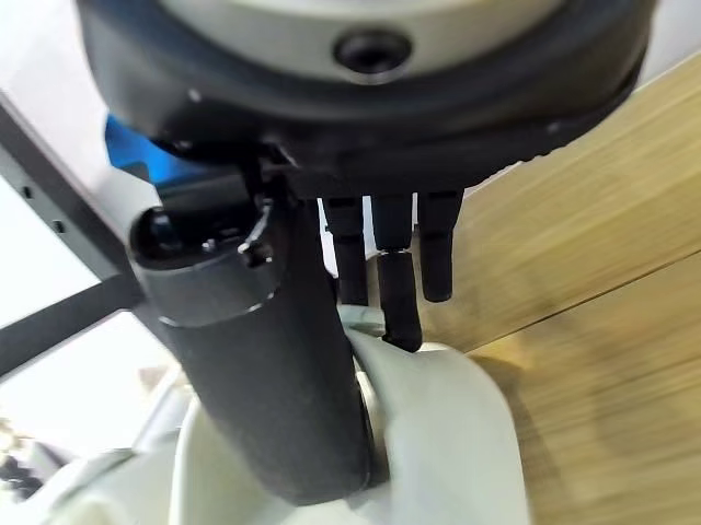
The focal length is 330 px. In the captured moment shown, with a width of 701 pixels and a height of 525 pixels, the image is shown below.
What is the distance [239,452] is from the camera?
0.07 metres

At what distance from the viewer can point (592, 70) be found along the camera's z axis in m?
0.05

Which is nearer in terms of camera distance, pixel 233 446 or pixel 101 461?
pixel 233 446

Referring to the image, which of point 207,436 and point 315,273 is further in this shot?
point 207,436

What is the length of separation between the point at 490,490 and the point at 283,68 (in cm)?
12.0

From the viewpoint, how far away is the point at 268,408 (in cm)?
6.3

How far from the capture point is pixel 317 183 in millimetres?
66

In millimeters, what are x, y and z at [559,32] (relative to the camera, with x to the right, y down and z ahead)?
(27, -30, 42)

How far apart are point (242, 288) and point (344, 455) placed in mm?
49

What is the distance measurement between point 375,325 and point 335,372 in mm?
72

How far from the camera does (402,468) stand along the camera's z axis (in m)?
0.08

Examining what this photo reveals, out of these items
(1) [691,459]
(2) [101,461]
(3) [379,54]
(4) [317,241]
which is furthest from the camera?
(2) [101,461]

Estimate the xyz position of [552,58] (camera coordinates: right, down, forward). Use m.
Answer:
(0.027, -0.029, 0.044)

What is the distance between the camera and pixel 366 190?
7.2cm

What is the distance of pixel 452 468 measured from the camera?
0.301ft

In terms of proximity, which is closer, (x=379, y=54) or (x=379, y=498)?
(x=379, y=54)

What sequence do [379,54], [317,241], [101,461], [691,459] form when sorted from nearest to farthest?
[379,54] → [317,241] → [691,459] → [101,461]

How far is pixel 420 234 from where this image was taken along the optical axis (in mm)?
150

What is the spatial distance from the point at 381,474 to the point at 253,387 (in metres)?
0.04

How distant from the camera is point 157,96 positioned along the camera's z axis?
0.05m

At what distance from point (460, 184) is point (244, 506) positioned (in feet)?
0.36

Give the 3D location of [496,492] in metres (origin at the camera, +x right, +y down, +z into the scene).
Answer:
(0.045, 0.067, 0.100)
